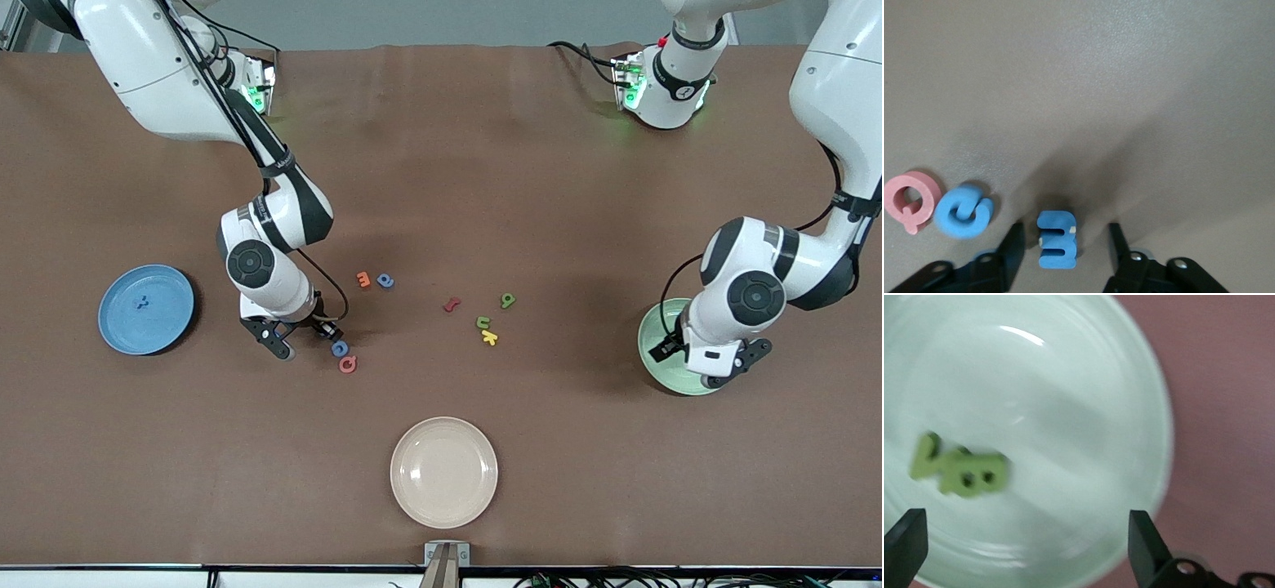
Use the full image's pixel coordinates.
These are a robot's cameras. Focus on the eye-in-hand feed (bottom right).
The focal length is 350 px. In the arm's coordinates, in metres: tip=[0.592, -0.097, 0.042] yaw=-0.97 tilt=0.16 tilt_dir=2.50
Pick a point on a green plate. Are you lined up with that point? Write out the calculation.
Green plate: pixel (1136, 359)
Where the gripper would land: (1043, 493)
Error right in the picture ≈ 0.051 m
Error up in the picture ≈ 0.079 m
Picture right, in the arm's axes = (cos(yaw), sin(yaw)) = (cos(-0.97), sin(-0.97)) = (0.565, -0.825)
Picture up, in the arm's axes = (-sin(yaw), cos(yaw)) = (0.825, 0.565)
Move = error right * picture right + error up * picture up = 0.051 * (0.565, -0.825) + 0.079 * (0.825, 0.565) = (0.094, 0.003) m
Target = tip + move = (0.592, -0.097) + (0.094, 0.003) = (0.686, -0.094) m
Length of the move = sqrt(0.094^2 + 0.003^2) = 0.094 m
Lined up (within 0.02 m)? 0.094 >= 0.02, so no
